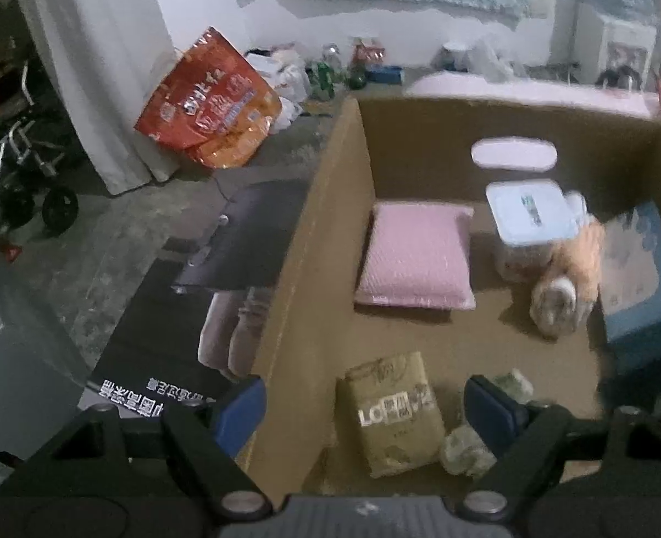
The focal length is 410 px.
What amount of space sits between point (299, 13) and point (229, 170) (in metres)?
1.325

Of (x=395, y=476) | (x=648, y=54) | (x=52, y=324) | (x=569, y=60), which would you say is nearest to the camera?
(x=395, y=476)

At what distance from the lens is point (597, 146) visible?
0.300 m

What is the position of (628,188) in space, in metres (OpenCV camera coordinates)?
(0.283, -0.081, 0.315)

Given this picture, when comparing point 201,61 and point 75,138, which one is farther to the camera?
point 75,138

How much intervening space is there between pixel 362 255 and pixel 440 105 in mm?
146

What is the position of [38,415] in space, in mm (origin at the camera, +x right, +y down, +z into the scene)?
(-577, 272, 618)

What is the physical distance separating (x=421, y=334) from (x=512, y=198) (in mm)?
129

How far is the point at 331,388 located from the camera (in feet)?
0.887

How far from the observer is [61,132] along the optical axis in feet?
4.390

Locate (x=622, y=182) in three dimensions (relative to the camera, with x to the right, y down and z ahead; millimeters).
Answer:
(274, -86, 315)

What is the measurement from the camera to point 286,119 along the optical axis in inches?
57.65

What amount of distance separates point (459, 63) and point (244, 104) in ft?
2.880

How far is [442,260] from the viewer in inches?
12.14

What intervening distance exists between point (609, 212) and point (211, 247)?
0.453 metres

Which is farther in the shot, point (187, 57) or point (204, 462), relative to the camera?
point (187, 57)

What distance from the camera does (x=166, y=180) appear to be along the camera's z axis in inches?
54.03

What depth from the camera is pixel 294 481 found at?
0.669 feet

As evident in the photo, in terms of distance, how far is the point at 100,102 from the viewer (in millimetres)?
1177

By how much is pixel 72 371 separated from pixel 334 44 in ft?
5.122

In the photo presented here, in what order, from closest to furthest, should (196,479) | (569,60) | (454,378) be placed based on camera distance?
(196,479)
(454,378)
(569,60)

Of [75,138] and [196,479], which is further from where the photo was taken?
[75,138]

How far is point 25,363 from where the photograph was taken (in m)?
0.585
